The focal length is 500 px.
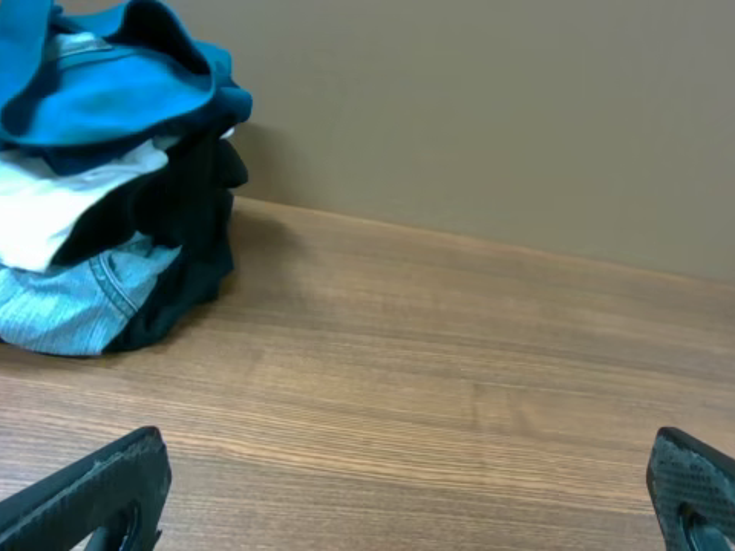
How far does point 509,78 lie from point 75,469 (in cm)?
54.7

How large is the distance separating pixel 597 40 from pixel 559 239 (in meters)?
0.236

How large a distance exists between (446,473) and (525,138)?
40.1 centimetres

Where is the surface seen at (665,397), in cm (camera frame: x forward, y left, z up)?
(40.3, -25.6, -10.5)

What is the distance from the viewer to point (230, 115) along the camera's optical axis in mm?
437

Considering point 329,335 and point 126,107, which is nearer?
point 126,107

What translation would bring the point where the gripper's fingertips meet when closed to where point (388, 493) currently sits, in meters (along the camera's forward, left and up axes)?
(0.196, -0.005, -0.094)

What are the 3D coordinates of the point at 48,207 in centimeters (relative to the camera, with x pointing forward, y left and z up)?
(33.6, 20.4, 4.4)

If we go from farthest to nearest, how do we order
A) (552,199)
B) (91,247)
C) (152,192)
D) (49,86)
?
(552,199)
(152,192)
(91,247)
(49,86)

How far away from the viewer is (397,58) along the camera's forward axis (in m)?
0.529

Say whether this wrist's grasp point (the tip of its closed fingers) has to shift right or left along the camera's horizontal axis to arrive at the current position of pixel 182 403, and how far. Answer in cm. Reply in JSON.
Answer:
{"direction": "left", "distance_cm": 12.6}

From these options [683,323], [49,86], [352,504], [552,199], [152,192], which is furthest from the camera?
[552,199]

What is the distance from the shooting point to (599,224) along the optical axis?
0.606 meters

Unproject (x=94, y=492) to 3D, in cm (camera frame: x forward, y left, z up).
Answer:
(7.8, 4.1, -3.2)

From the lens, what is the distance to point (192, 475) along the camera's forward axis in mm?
286

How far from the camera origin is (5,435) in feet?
0.968

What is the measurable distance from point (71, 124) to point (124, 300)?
0.375 ft

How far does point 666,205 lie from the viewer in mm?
584

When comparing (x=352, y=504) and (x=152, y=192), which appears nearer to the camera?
(x=352, y=504)

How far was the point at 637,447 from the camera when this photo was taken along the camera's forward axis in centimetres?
34.7

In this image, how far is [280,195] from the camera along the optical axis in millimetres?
627

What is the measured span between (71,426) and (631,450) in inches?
14.52

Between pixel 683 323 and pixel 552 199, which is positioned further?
pixel 552 199

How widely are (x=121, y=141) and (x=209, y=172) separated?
0.318 ft

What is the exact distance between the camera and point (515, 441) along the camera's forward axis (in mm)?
338

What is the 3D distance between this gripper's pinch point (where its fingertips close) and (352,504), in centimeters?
21.1

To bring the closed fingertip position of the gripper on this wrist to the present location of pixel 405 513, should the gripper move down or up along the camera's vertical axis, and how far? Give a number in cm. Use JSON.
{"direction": "down", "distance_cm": 10.2}
